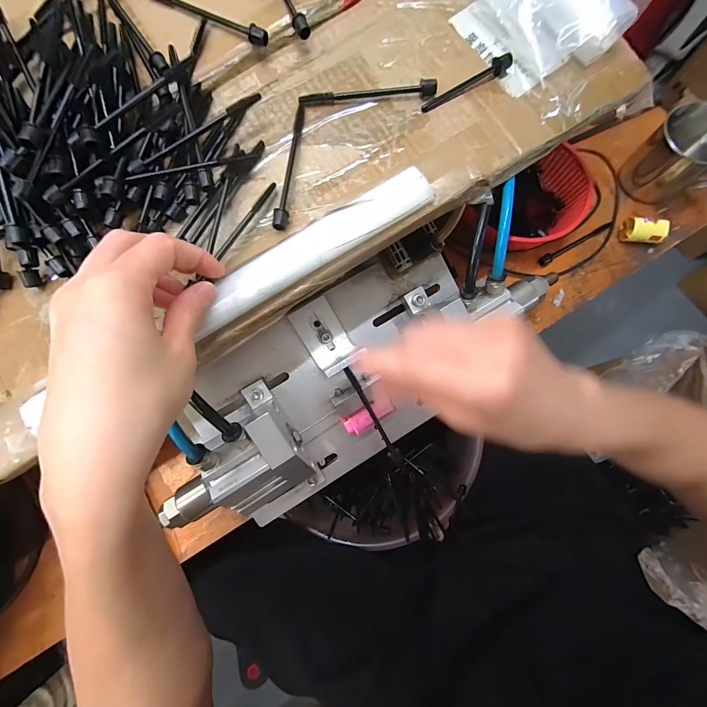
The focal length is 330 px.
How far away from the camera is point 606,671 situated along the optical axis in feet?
1.182

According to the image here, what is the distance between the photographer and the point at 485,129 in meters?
0.236

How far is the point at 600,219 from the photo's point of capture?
0.382 metres

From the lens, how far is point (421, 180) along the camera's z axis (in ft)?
0.725

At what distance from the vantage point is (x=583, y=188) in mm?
354

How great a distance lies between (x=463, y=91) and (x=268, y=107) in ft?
0.474

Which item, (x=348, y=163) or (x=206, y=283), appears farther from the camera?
(x=348, y=163)

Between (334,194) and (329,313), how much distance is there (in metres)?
0.100

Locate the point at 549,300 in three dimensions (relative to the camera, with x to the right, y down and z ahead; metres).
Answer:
(0.216, -0.058, 0.361)

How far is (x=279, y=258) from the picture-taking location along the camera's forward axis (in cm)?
21.1

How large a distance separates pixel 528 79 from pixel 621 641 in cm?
55.5

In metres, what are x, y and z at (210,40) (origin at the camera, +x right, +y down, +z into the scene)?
(-0.106, -0.232, 0.242)

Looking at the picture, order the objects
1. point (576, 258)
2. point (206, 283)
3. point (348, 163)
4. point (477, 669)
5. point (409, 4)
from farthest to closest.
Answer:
point (477, 669)
point (576, 258)
point (409, 4)
point (348, 163)
point (206, 283)

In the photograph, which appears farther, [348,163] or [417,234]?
[417,234]

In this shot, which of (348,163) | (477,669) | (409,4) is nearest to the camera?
(348,163)

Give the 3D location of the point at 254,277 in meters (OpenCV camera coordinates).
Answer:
(-0.063, -0.048, 0.209)

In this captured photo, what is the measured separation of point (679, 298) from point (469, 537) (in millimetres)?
1262

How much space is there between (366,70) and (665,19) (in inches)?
68.59

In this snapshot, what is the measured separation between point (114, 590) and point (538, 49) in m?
0.417

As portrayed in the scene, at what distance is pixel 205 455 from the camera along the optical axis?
229 mm

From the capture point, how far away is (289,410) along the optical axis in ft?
0.986

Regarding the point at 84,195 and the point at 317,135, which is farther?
the point at 317,135

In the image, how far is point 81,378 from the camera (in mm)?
130
